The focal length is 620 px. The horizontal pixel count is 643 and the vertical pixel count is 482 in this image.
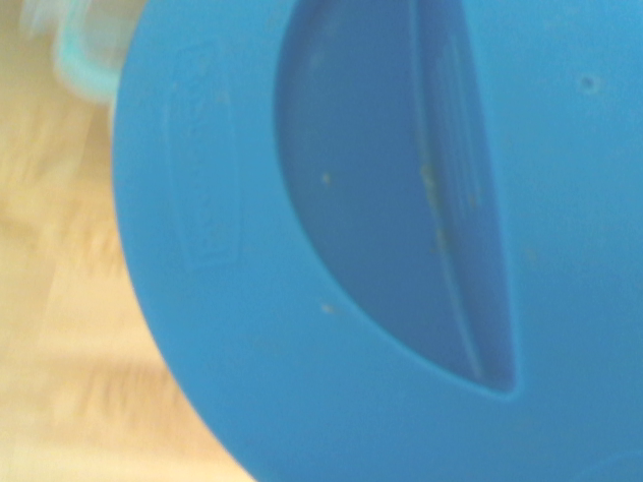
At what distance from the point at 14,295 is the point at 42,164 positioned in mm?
84

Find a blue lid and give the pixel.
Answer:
[352, 252]

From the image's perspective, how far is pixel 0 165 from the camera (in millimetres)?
394

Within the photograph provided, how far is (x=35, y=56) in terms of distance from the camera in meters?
0.409

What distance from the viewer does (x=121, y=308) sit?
1.254ft

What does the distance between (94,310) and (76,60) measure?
165 mm

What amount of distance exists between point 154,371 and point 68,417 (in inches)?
2.12

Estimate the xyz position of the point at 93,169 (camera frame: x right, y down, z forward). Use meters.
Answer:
(-0.146, -0.046, 0.398)

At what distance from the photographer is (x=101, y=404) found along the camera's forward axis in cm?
37.0

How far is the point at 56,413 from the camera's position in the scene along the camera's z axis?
36.7cm

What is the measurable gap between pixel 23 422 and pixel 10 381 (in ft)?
0.082

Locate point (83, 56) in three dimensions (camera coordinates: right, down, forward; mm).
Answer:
(-156, -121, 408)

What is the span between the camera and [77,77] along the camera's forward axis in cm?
40.7

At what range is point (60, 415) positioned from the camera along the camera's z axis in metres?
0.367

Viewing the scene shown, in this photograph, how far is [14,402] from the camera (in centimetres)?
36.6
